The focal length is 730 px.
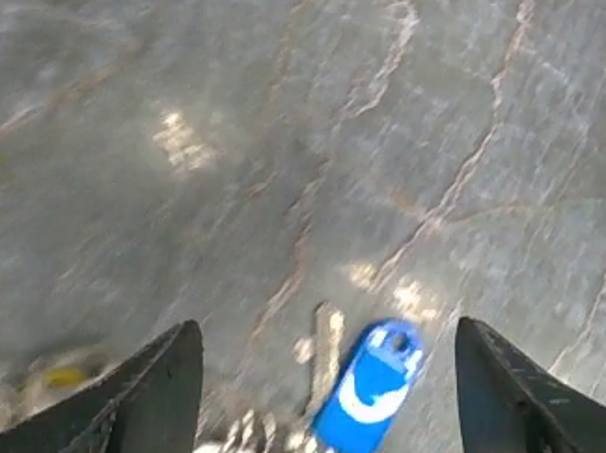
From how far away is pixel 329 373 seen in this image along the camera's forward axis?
0.218m

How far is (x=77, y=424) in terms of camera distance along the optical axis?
0.092m

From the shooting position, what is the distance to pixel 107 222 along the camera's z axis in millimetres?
196

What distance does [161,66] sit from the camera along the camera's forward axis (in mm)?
198

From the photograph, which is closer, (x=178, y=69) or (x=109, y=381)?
(x=109, y=381)

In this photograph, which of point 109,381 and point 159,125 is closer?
point 109,381

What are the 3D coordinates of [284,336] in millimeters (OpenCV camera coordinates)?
(-5, 32, 213)

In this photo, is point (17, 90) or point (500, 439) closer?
point (500, 439)

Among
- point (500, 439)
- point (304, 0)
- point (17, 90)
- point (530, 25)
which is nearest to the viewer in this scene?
point (500, 439)

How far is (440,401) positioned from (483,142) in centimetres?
8.4

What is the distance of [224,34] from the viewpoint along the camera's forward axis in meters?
0.204

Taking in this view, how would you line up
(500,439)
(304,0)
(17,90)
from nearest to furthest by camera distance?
(500,439) < (17,90) < (304,0)

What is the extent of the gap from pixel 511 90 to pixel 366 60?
5.2cm

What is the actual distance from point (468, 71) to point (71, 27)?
0.119 meters

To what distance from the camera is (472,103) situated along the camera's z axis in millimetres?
231

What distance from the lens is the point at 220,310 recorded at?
0.678 feet

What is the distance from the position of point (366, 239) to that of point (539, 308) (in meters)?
0.069

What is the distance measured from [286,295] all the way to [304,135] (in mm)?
47

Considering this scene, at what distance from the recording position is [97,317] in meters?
0.196

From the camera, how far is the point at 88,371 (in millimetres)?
195

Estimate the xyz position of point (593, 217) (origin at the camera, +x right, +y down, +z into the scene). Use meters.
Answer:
(0.101, -0.003, 0.250)

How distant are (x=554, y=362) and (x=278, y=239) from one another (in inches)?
4.29

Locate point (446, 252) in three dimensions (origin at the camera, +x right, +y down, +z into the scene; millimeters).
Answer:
(46, 8, 230)
